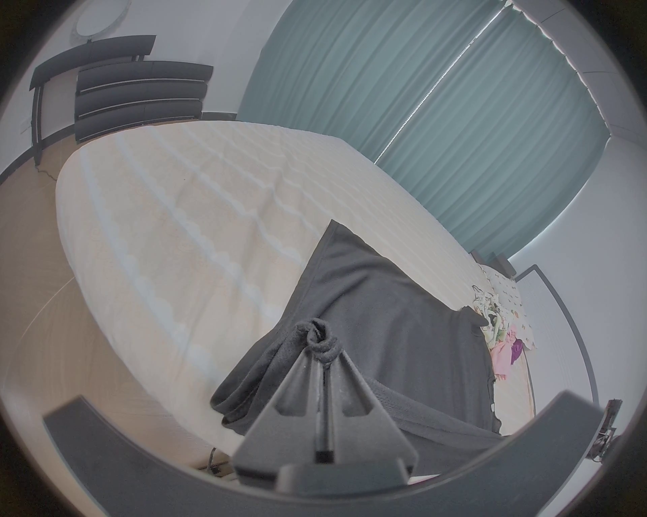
camera range to the surface at 236,170: 11 inches
farther from camera (the surface at 198,359 vs the surface at 337,121): the surface at 337,121
the surface at 419,123 depth beyond the surface at 193,222: 36 inches
larger camera distance the surface at 292,222 or the surface at 226,242: the surface at 292,222
